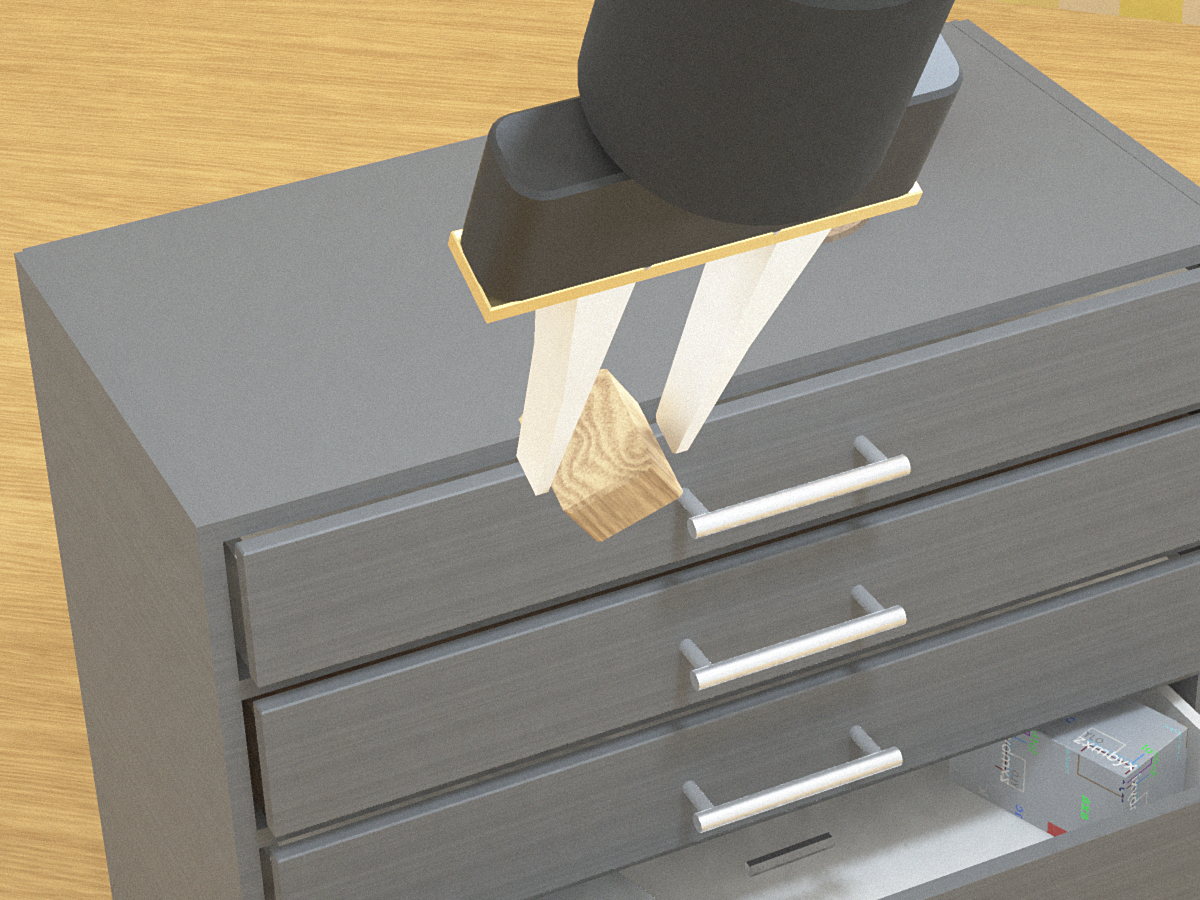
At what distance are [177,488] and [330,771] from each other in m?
0.175

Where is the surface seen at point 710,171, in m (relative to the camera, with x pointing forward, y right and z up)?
(0.662, 0.023, 0.059)

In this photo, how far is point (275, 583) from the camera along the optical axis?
5.021 feet

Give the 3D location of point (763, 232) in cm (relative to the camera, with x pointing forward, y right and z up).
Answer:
(73.0, 3.8, 5.1)

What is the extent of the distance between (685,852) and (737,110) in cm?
127.9

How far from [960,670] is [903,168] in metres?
1.065

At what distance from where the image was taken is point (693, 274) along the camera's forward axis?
169.8cm

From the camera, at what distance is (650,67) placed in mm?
649

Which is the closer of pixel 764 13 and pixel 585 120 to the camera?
pixel 764 13

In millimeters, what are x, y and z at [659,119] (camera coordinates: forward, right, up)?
(657, 12, 69)

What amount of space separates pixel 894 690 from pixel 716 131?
1.132 metres

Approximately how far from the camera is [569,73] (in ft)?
9.909

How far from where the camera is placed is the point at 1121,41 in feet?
9.978

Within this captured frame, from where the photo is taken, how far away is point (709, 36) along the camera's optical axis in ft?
2.067

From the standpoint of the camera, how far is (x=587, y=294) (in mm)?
720

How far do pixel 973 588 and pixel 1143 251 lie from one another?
20.8cm

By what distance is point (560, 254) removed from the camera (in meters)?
0.697

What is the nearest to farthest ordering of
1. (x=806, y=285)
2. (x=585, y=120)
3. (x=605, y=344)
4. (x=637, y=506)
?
(x=585, y=120) < (x=605, y=344) < (x=637, y=506) < (x=806, y=285)

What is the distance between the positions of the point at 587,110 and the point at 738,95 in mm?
52

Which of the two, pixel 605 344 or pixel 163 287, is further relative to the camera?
pixel 163 287

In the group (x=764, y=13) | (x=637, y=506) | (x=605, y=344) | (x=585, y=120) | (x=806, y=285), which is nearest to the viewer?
(x=764, y=13)

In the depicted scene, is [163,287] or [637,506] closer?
[637,506]

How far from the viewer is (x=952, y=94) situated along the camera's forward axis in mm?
712
